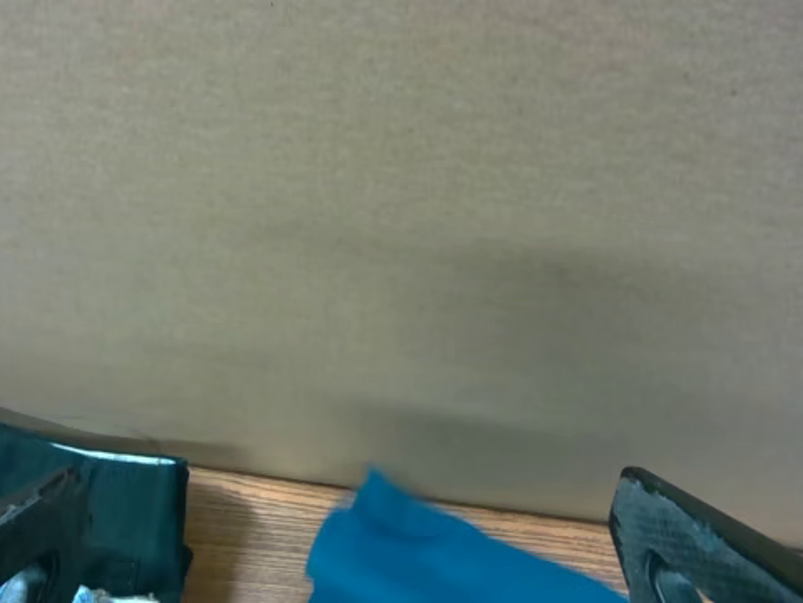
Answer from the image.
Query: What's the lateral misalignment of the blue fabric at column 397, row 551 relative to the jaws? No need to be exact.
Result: 2 centimetres to the right
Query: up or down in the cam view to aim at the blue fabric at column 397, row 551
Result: down
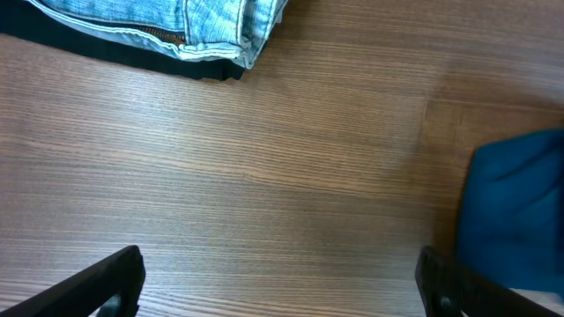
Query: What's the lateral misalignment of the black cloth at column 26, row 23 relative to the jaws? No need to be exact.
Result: 21 centimetres to the left
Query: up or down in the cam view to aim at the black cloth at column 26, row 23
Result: up
